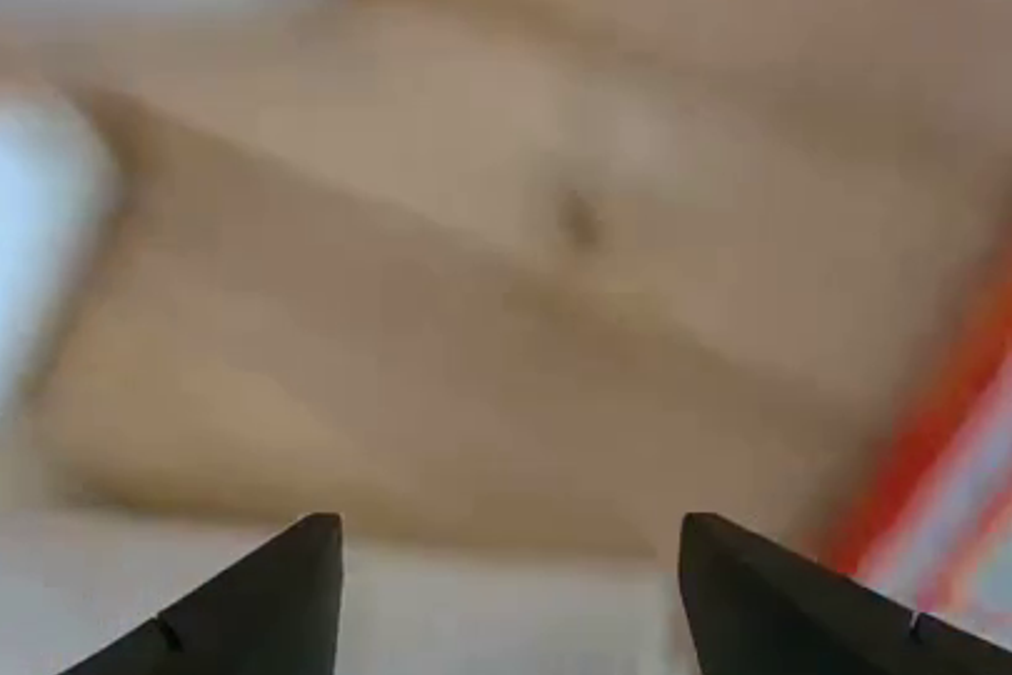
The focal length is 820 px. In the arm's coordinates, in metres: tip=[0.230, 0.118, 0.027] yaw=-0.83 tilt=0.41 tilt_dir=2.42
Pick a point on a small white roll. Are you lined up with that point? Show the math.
Small white roll: at (26, 181)
Going straight down, the gripper lands at: (604, 446)
Offset right in the image ≈ -0.105 m
Offset up in the image ≈ 0.042 m
Image right, in the arm's axes = (cos(yaw), sin(yaw)) = (cos(-0.83), sin(-0.83)) = (0.675, -0.738)
Image up, in the arm's axes = (-sin(yaw), cos(yaw)) = (0.738, 0.675)
Move = offset right × image right + offset up × image up = -0.105 × (0.675, -0.738) + 0.042 × (0.738, 0.675) = (-0.040, 0.106) m
New position = tip + move = (0.230, 0.118) + (-0.040, 0.106) = (0.190, 0.224) m
Length of the move = √((-0.040)² + 0.106²) = 0.113 m
Lined up (within 0.02 m)? 0.113 ≥ 0.02, so no
